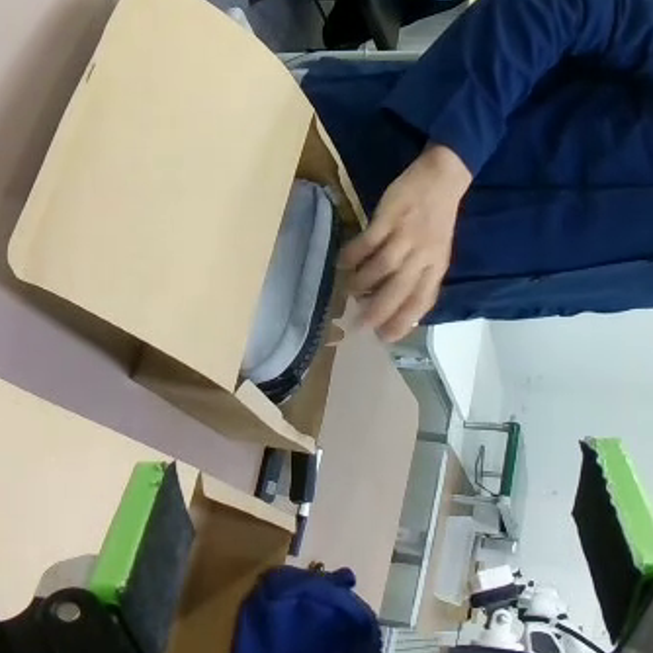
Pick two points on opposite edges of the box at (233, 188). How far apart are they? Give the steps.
Actual size ≈ 25.4 cm
Edge pixels: (140, 380), (289, 74)
Apparent size = sqrt((289 - 140)^2 + (380 - 74)^2) = 340 px
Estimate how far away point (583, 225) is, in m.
0.742
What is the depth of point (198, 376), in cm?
46.8
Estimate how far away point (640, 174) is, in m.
0.703
